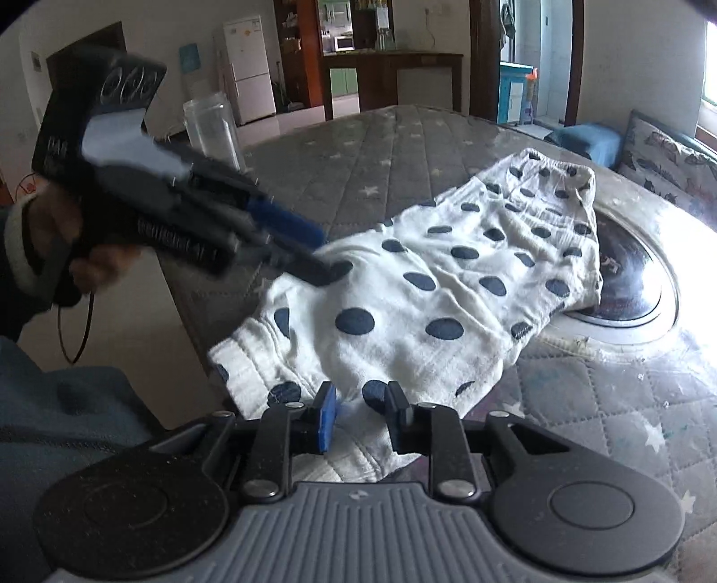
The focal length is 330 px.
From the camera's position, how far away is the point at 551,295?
234 mm

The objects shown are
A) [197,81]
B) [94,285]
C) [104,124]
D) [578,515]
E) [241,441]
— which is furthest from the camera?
[197,81]

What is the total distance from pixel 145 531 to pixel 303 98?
4541 mm

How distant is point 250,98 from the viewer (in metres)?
3.252

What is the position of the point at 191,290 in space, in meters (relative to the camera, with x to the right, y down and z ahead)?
(-0.163, -0.021, 0.297)

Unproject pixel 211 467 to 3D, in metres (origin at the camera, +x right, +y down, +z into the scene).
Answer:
(-0.032, 0.034, 0.062)

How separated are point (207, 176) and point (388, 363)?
16.2 cm

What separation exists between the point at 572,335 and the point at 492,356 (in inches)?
3.47

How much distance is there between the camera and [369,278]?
226 mm

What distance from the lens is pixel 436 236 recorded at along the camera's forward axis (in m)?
0.295

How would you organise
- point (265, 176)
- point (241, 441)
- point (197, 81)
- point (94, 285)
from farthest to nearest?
point (197, 81) → point (265, 176) → point (94, 285) → point (241, 441)

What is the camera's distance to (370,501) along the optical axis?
0.052 m

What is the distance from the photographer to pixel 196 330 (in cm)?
26.0

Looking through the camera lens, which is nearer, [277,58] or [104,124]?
[104,124]

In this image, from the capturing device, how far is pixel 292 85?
3580 mm

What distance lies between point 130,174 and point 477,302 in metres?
0.227

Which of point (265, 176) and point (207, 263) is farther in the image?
point (265, 176)

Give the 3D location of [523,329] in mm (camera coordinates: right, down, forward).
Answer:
(114, 12, 212)

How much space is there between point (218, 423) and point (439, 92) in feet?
9.082

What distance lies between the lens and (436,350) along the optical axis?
0.658ft

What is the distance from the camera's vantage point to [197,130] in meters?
0.425

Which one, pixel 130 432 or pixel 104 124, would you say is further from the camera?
pixel 130 432

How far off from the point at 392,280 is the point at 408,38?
9.410 ft
